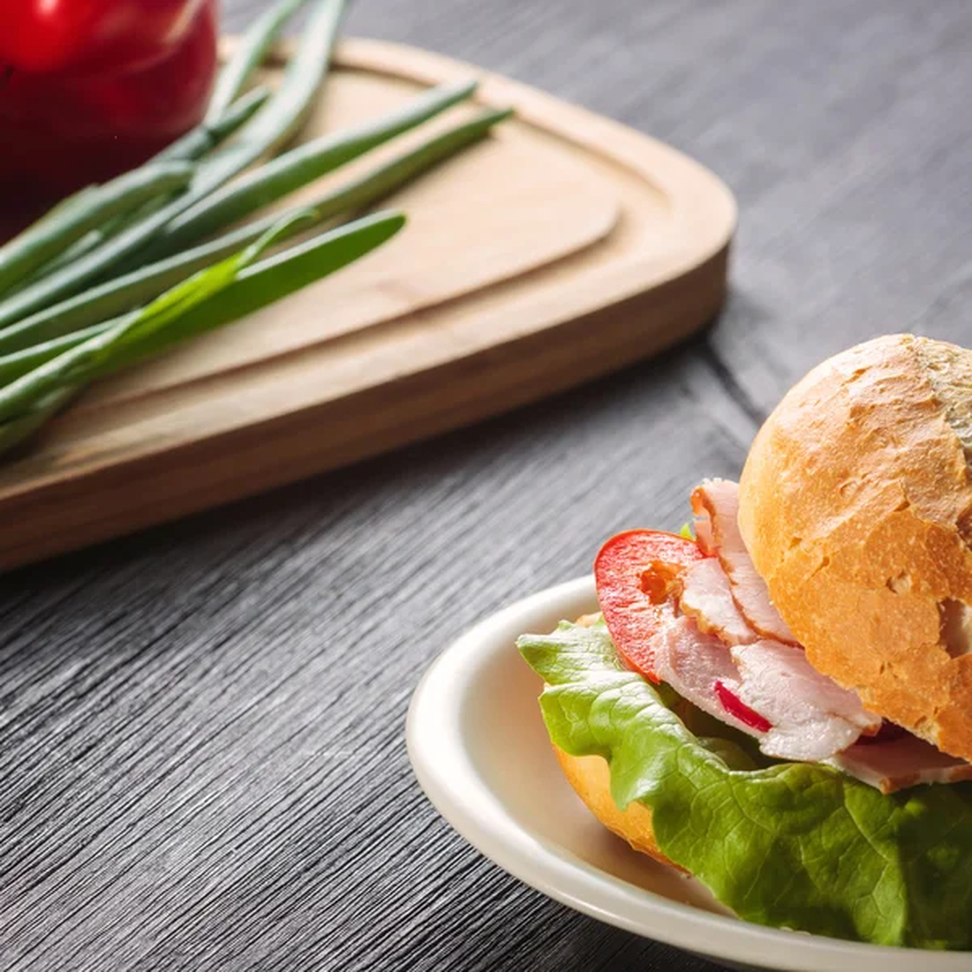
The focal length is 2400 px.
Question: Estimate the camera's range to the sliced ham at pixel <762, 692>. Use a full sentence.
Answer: In camera coordinates, the sliced ham at pixel <762, 692> has a depth of 51.3cm.

